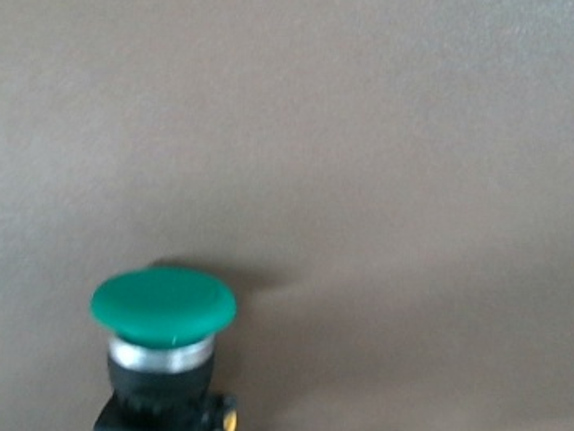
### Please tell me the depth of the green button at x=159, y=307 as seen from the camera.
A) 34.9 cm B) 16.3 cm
B

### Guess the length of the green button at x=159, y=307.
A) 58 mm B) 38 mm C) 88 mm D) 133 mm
B

